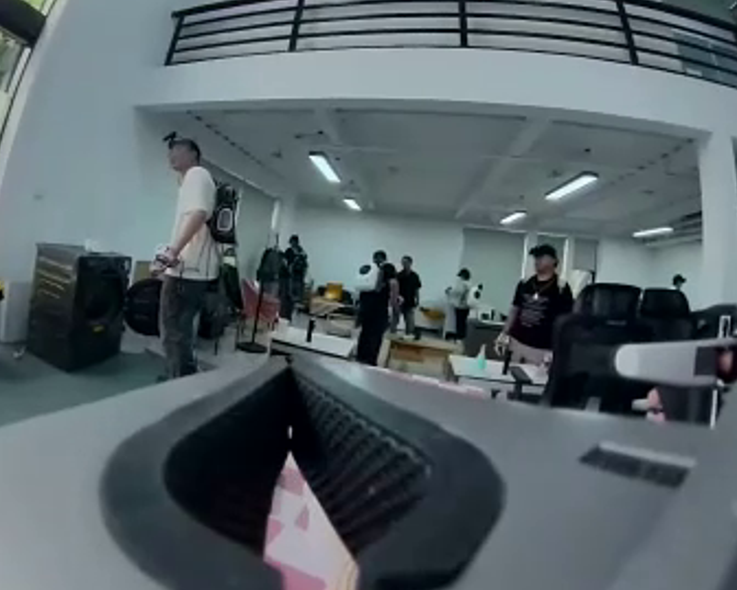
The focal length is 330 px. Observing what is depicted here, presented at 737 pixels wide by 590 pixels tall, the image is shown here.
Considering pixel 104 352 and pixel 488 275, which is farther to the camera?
pixel 488 275

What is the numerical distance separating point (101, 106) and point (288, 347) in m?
2.808

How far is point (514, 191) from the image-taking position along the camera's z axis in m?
4.921

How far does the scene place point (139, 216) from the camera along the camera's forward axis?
300.4 centimetres

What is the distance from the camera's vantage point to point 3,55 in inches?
44.06

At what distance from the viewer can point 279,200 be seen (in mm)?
5827

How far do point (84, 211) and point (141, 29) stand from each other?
6.779 ft

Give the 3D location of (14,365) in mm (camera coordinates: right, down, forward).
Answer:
(-2296, 688, 1525)

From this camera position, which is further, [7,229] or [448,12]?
[448,12]

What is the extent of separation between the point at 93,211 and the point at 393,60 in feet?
10.141

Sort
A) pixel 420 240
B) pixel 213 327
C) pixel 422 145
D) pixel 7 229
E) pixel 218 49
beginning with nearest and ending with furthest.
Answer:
pixel 7 229 → pixel 218 49 → pixel 422 145 → pixel 213 327 → pixel 420 240

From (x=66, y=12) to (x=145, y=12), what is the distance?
100.0 cm

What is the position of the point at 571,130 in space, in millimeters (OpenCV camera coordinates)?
(2113, -1473, 2931)

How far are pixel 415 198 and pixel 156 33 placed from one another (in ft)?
15.499

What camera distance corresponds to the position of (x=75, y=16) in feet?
4.626

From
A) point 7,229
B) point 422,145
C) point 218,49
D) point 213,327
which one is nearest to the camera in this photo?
point 7,229

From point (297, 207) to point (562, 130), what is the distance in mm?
4510

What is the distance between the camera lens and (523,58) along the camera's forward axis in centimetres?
207.1

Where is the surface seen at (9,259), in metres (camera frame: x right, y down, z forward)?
(-2.761, -0.058, 1.680)

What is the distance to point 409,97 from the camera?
7.187ft

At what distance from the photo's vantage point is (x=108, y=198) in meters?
2.523

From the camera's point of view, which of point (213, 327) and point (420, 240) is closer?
point (213, 327)

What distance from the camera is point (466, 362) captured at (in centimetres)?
255.8
